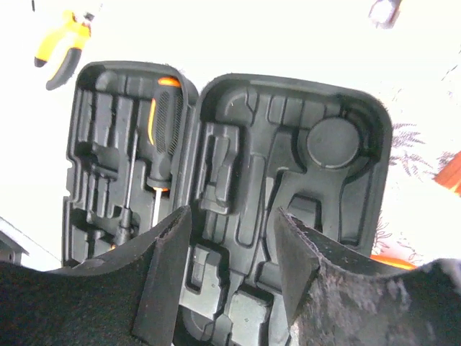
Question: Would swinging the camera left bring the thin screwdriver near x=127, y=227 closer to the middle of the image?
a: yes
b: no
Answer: a

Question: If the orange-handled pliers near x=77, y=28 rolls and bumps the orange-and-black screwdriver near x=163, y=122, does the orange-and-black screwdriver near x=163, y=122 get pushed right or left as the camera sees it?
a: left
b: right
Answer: b

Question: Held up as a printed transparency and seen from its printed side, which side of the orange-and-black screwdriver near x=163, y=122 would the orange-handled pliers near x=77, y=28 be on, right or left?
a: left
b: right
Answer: a

